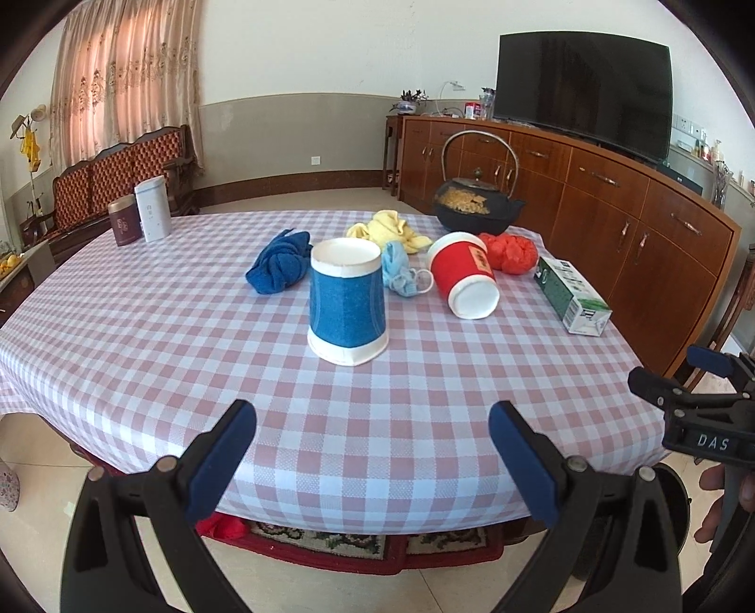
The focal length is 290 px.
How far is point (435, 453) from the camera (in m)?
0.168
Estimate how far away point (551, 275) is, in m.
0.314
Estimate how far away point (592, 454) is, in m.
0.155
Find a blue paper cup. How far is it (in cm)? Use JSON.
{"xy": [347, 301], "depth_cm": 20.2}
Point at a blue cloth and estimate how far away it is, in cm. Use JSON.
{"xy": [281, 264], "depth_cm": 29.4}
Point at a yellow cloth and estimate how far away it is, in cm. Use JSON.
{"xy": [383, 228], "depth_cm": 36.0}
